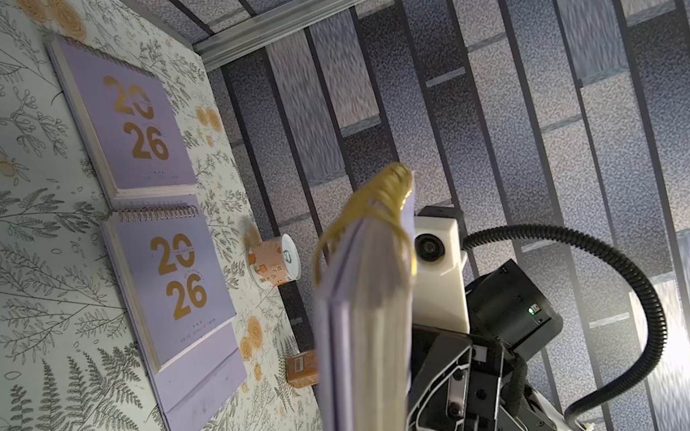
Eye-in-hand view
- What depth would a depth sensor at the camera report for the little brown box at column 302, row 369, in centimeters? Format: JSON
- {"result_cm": 59.0}
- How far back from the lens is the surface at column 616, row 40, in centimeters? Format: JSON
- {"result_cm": 64.1}
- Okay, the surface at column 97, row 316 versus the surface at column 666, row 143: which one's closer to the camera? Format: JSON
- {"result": "surface at column 97, row 316"}
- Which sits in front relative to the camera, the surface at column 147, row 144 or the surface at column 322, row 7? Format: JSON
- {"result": "surface at column 147, row 144"}
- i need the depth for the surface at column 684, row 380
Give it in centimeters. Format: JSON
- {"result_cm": 64.4}
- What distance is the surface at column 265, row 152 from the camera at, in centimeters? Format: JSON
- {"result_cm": 74.4}
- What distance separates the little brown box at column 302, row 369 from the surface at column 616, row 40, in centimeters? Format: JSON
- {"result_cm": 75.4}
